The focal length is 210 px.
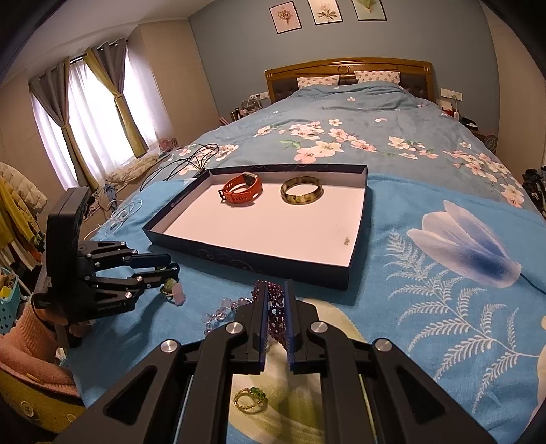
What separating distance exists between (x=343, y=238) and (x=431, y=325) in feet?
0.420

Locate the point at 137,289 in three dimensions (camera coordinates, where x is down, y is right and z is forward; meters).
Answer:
(0.053, -0.137, 0.174)

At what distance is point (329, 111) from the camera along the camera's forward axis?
3.104ft

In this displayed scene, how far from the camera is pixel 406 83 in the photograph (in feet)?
4.028

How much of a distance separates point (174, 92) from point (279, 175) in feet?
8.537

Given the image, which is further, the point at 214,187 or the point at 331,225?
the point at 214,187

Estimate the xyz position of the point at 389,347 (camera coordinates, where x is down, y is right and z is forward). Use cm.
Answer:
(4.2, 4.4, 6.2)

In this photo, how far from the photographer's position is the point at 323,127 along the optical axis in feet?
2.419

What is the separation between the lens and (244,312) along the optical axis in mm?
92

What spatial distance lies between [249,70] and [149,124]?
144.6 cm

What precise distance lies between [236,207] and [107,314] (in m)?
0.230

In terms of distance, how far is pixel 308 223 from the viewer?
0.246 m

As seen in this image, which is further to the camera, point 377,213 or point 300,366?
point 377,213

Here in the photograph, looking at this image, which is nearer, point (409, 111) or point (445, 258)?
point (445, 258)

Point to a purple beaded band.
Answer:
[275, 304]

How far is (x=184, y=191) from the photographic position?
13.73 inches

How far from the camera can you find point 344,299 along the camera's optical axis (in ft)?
0.537

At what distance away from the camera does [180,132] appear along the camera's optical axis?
2.193 meters
